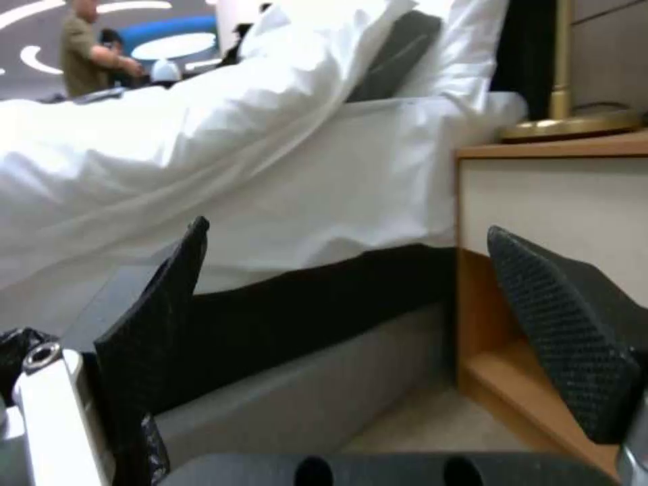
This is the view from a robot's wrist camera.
Point to the bed, then give the depth in inches.

<272, 173>, 18.6 in

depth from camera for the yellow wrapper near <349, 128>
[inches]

I'd need a view that shows the yellow wrapper, and this one doesn't.

Calculate the distance from the spot at pixel <634, 80> to the spot at pixel <292, 148>. [inches]

The segment joining the spot at pixel <634, 80> and the spot at pixel <292, 148> has a length of 25.6 in.

What's nearer the camera in this picture, the spot at pixel <239, 389> or the spot at pixel <112, 121>?

Comparing the spot at pixel <239, 389> and the spot at pixel <112, 121>, the smaller distance from the camera belongs to the spot at pixel <112, 121>.

